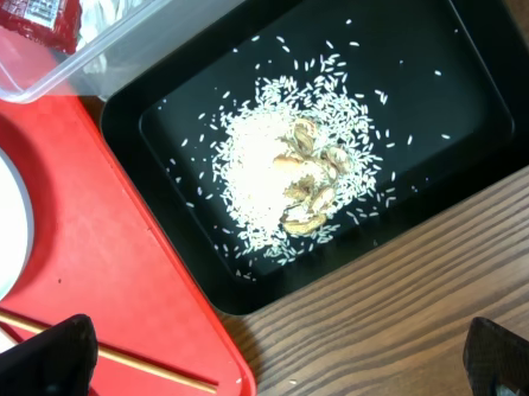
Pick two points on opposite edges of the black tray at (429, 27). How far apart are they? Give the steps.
Real span ≈ 27.2 cm
Opposite edges: (151, 208), (508, 14)
Span in pixels = √((508 - 151)² + (208 - 14)²) = 406 px
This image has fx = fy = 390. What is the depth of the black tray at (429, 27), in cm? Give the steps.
Distance = focal length × real span / span in pixels = 390 × 27.2 / 406 = 26.1 cm
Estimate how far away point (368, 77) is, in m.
0.281
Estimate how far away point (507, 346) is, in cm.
7.8
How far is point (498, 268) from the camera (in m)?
0.298
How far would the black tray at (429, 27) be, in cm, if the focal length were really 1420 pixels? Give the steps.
Distance = focal length × real span / span in pixels = 1420 × 27.2 / 406 = 95.1 cm
